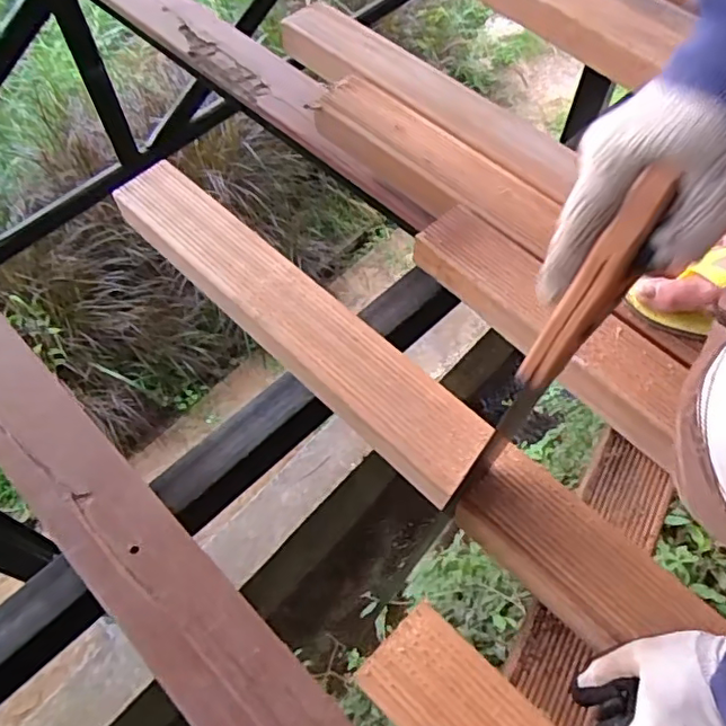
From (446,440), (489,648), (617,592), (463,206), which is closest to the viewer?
(617,592)

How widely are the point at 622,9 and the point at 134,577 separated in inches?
32.86

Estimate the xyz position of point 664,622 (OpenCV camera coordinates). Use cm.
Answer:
(20.8, 17.9, 43.2)

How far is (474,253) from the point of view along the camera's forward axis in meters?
0.60

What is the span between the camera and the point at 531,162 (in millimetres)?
664

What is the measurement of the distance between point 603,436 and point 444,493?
173 millimetres

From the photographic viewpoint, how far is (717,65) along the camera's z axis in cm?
30.6

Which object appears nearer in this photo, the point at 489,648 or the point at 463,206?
the point at 463,206

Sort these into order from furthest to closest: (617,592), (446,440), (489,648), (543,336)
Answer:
(489,648), (446,440), (617,592), (543,336)

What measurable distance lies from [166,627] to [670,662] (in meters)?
0.38

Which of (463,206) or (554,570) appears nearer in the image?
(554,570)

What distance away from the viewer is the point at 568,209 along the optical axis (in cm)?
35.0

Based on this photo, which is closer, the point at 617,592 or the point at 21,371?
the point at 617,592

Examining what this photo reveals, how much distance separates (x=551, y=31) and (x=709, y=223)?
588 millimetres

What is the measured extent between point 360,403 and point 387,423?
29 millimetres

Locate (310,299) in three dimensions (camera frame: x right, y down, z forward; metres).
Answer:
(-0.049, -0.059, 0.583)

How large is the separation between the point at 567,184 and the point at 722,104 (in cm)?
34.7

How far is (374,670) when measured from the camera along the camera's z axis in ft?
1.38

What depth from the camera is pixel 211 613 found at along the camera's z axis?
1.746 feet

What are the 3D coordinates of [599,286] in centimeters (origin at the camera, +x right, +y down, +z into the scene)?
(13.4, -4.3, 35.6)

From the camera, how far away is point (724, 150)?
1.001ft

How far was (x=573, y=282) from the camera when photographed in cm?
36.1

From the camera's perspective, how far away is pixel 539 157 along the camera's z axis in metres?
0.67
